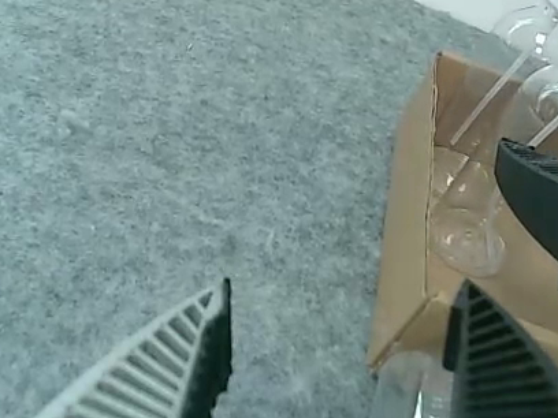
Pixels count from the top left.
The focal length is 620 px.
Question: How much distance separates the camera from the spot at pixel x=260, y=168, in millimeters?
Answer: 293 mm

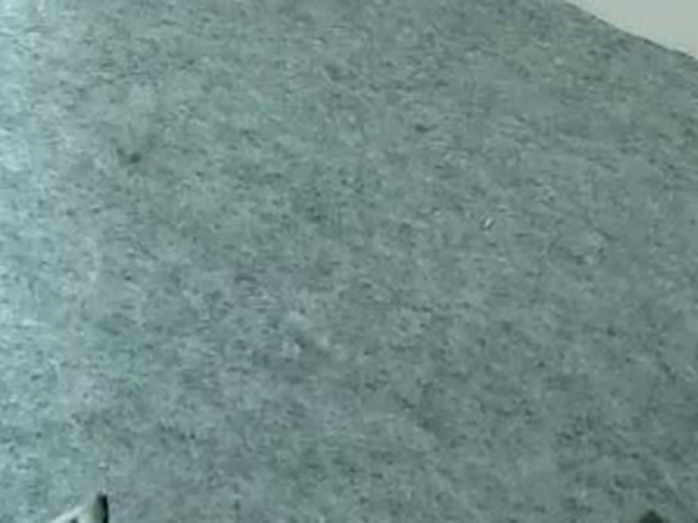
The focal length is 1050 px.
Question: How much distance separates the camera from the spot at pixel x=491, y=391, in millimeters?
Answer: 298 mm

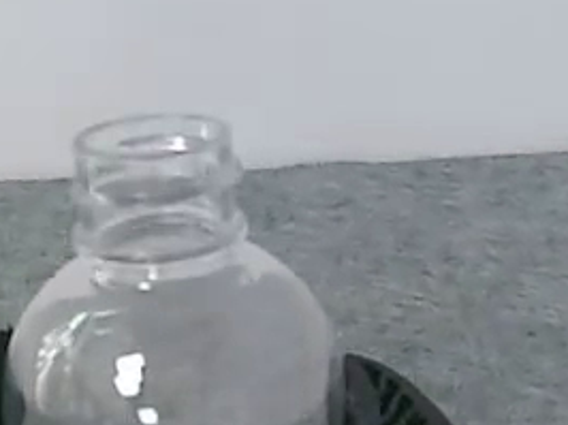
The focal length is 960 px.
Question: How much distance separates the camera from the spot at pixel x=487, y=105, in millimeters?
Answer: 503 mm

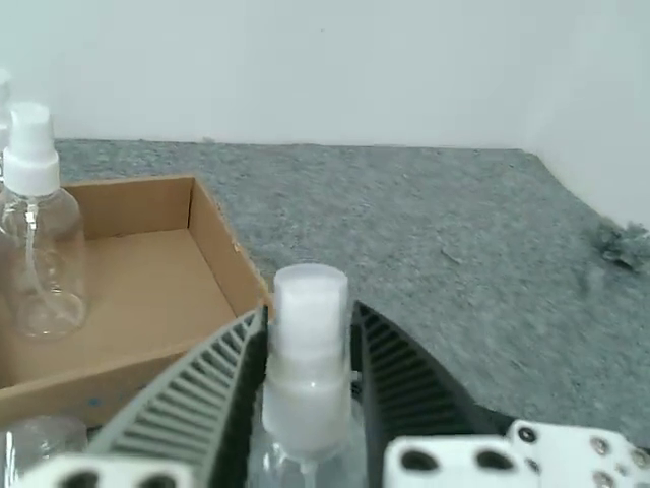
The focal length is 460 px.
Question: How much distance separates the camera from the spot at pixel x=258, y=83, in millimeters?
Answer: 574 mm

